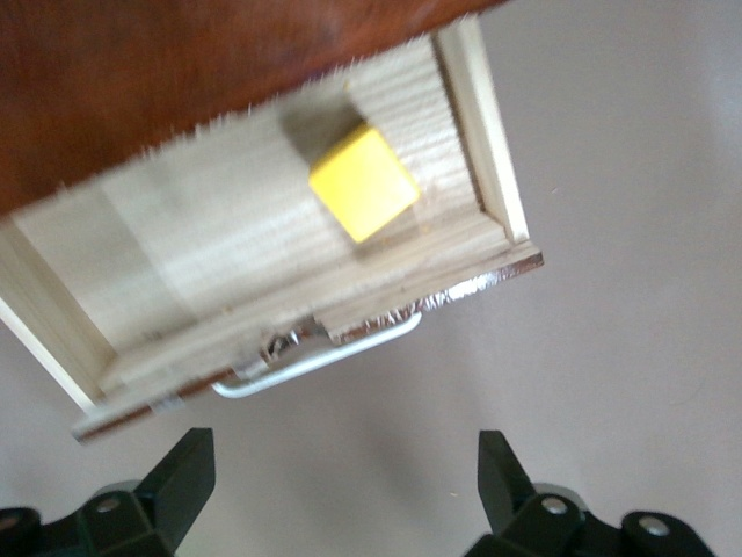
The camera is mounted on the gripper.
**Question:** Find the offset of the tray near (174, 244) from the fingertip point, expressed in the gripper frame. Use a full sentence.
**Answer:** For the jaws to reach the tray near (174, 244), they need to travel 130 mm to the left, 76 mm up and 156 mm forward.

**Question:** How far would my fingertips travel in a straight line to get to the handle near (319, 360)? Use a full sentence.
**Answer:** The handle near (319, 360) is located 165 mm from the end effector's fingertips.

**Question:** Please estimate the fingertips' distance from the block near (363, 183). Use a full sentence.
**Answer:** Measured from the fingertips, the block near (363, 183) is 153 mm away.

